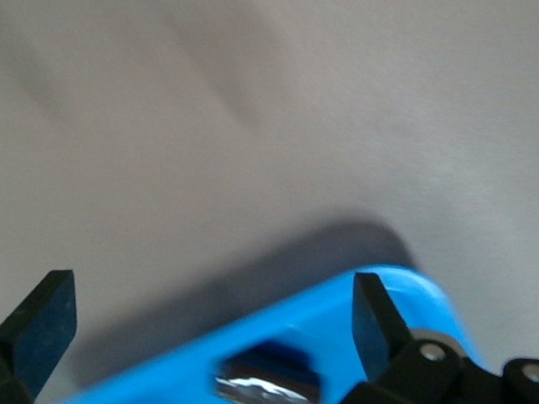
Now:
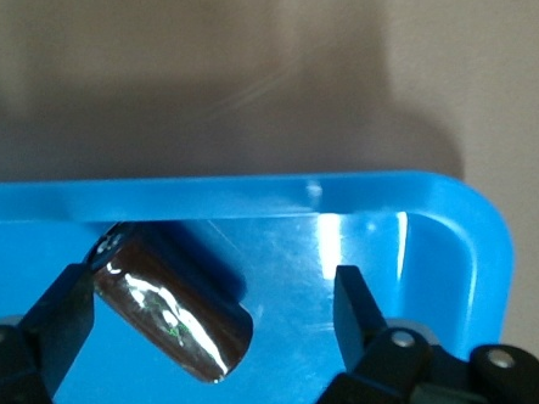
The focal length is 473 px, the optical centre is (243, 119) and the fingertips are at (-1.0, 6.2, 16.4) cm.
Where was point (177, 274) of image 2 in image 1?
[264, 372]
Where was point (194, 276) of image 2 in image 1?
[275, 369]
